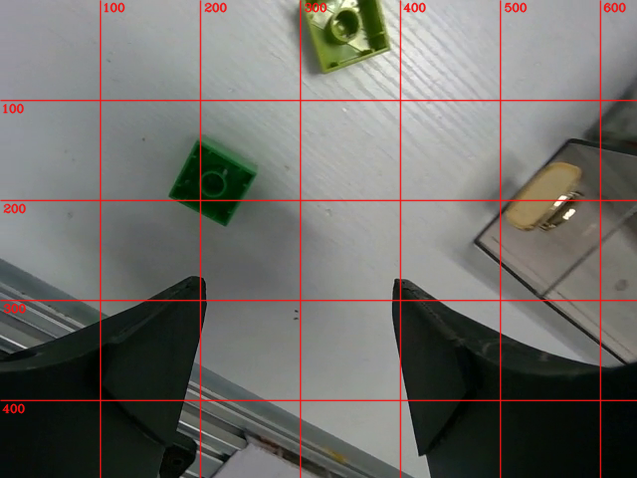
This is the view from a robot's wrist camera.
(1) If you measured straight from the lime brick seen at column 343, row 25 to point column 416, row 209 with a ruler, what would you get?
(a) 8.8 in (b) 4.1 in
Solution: b
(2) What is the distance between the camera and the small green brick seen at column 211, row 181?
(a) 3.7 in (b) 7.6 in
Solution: b
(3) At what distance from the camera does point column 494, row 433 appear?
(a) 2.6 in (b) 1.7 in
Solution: a
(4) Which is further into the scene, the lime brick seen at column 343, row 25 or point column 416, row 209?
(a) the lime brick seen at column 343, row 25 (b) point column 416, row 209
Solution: b
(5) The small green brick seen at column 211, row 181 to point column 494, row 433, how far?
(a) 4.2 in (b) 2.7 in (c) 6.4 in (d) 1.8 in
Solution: c
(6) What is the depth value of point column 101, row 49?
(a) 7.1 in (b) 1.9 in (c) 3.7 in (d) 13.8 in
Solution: a
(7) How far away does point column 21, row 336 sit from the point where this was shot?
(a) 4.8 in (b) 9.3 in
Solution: b
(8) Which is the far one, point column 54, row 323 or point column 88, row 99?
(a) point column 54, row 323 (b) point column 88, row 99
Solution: a
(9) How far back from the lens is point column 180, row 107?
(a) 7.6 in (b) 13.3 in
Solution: a
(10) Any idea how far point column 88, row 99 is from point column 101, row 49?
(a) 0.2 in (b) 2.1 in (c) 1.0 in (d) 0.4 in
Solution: c
